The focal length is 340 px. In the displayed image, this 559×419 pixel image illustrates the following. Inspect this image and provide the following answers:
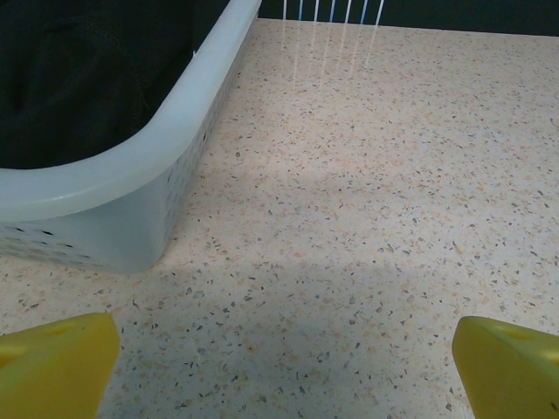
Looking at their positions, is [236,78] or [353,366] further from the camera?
[236,78]

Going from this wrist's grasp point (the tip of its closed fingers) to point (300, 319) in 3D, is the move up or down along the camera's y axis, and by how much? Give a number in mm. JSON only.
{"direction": "down", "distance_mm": 20}

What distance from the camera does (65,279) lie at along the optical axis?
174 mm

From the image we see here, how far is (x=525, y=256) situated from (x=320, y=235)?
0.120 m

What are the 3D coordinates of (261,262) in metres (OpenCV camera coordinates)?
(-0.010, 0.029, 0.186)

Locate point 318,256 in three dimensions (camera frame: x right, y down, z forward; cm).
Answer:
(2.2, 2.6, 19.0)

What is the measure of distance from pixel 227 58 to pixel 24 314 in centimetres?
15.3

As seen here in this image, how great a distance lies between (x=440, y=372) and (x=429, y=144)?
16.8 cm

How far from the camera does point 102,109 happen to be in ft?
0.449

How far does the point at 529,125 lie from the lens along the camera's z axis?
283 millimetres

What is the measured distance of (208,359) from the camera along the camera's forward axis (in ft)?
0.500

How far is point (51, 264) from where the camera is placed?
176 millimetres

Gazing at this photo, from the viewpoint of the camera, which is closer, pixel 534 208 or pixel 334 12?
pixel 534 208

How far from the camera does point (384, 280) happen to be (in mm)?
182

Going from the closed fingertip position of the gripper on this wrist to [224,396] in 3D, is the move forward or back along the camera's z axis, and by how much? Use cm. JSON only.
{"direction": "forward", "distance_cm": 5.0}

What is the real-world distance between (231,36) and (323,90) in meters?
0.192

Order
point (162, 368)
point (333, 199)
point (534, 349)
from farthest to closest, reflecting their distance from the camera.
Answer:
point (333, 199)
point (162, 368)
point (534, 349)

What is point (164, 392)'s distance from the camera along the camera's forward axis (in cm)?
14.3

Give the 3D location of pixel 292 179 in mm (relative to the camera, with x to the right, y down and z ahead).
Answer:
(9, -20, 228)

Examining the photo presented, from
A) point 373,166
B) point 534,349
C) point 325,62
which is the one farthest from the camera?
point 325,62

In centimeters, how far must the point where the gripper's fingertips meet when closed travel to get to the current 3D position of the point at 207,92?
7.3

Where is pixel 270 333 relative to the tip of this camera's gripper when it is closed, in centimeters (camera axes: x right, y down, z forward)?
(-0.6, 2.5, 6.8)

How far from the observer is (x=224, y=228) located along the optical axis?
19.9 centimetres

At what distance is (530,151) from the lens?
0.851 ft

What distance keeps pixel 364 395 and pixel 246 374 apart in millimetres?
52

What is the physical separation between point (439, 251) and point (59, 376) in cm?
18.7

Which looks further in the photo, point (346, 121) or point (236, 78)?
point (236, 78)
